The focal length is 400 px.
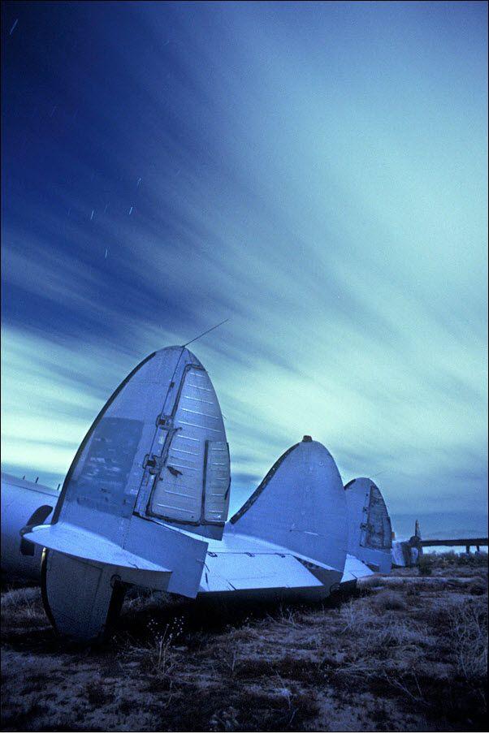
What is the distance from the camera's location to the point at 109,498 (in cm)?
670

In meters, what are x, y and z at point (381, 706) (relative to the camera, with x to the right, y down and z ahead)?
(1.60, 3.96, 4.63)

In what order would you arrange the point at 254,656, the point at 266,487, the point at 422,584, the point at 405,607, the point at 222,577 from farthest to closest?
the point at 422,584
the point at 266,487
the point at 405,607
the point at 222,577
the point at 254,656

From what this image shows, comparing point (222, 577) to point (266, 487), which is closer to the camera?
point (222, 577)

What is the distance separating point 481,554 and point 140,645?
35103mm

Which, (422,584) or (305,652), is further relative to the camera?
(422,584)

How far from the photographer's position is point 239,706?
4.42 metres

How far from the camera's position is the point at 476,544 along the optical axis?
111 feet

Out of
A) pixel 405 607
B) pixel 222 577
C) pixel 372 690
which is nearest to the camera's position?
pixel 372 690

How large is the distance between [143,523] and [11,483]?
8.52 m

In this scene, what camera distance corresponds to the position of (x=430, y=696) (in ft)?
16.0

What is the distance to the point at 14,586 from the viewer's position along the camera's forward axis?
40.5ft

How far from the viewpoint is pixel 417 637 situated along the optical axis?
7.34 m

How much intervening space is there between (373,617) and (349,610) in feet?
3.66

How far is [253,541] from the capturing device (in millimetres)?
11688

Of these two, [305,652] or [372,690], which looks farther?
[305,652]

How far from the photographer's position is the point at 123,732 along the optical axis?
152 inches

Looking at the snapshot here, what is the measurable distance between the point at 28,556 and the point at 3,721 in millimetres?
7661

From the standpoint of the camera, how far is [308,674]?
550 cm

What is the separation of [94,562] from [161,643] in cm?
151

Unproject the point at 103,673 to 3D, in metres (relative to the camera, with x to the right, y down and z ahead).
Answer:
(-1.83, 3.97, 5.15)

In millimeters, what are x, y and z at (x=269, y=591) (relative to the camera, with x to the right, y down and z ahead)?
(534, 4838, 8562)

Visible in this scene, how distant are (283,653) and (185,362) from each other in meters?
5.36
